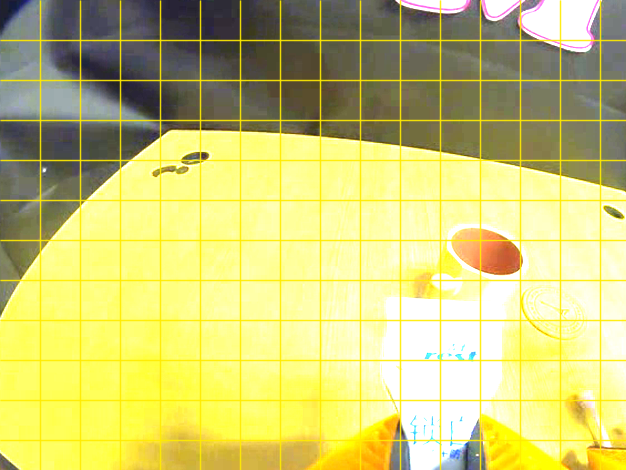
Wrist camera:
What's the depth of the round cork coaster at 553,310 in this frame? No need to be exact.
33 cm
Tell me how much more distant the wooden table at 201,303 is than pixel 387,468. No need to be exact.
26 cm
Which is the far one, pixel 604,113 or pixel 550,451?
pixel 604,113
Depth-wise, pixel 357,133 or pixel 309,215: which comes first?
pixel 309,215
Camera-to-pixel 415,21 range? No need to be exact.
47 cm
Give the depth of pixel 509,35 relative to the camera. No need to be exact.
44 cm
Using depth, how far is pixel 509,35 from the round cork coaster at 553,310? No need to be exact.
51 cm
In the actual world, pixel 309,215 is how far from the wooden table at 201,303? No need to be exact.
20 cm
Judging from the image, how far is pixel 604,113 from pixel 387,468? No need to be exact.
75 cm
